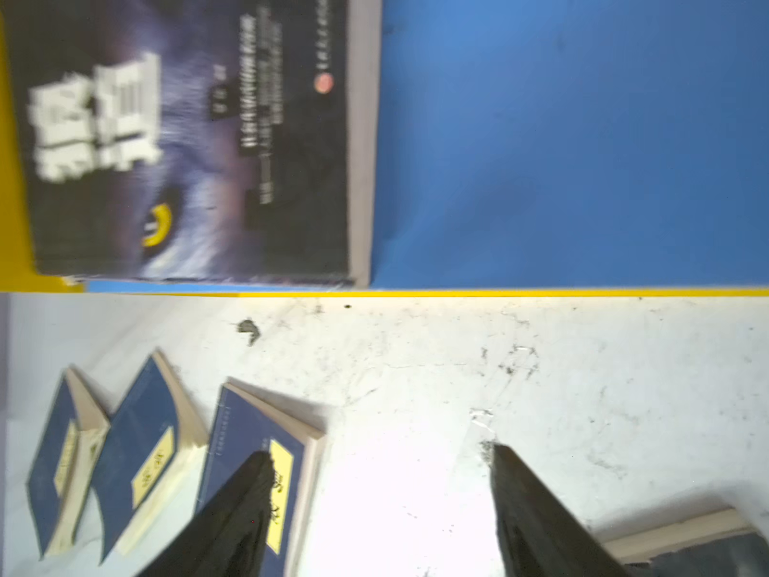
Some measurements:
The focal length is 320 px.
[request] Against the yellow label near (159, 455), is the black wolf-cover book near (182, 103) down or up in the picture?
[reply] up
[request] Image-space vertical direction needed to move the black wolf-cover book near (182, 103) onto the navy book near (253, 427): up or down?
[reply] down
[request] which way from the black wolf-cover book near (182, 103) are the jaws in the image, right or left?
[reply] right
[request] If the gripper were moved 40 cm forward, would its fingertips stop short of the yellow label near (159, 455)? Reply YES or NO.
[reply] NO
[request] Along the camera's depth axis, is the black wolf-cover book near (182, 103) farther or closer than the navy book near (253, 427)?
[reply] closer
[request] So in this frame, is the gripper off to the left or the right of the yellow label near (159, 455)?
[reply] right
[request] In this photo, is the navy book near (253, 427) on the left or the right side of the gripper?
[reply] left
